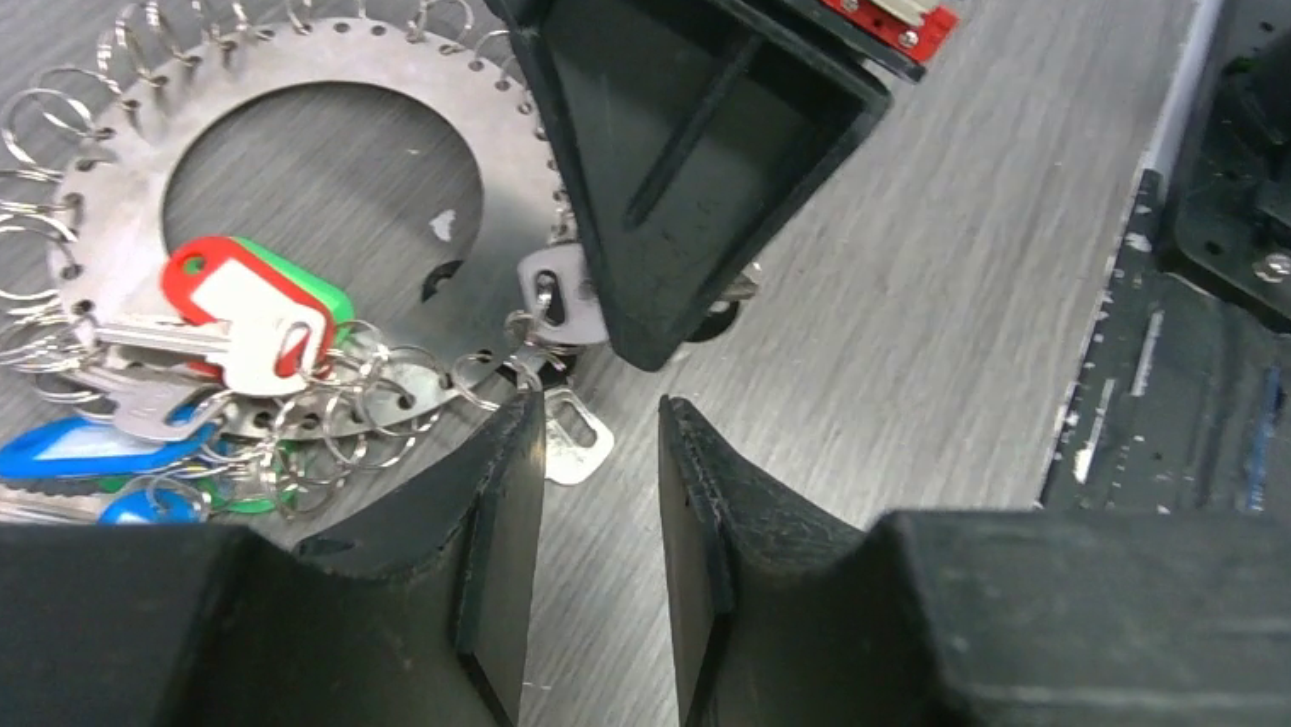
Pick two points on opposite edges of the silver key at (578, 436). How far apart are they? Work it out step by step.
Real span: about 2.2 cm
Endpoints: (578, 398), (580, 480)
Span in pixels = sqrt((580 - 578)^2 + (480 - 398)^2) = 82 px
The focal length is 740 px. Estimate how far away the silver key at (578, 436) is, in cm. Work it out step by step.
Distance from the camera = focal length * real span / span in pixels = 740 * 2.2 / 82 = 19.9 cm
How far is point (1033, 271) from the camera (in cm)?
25.2
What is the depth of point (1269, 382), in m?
0.250
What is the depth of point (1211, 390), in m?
0.244
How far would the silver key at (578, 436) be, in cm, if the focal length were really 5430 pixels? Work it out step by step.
Distance from the camera = focal length * real span / span in pixels = 5430 * 2.2 / 82 = 145.7 cm
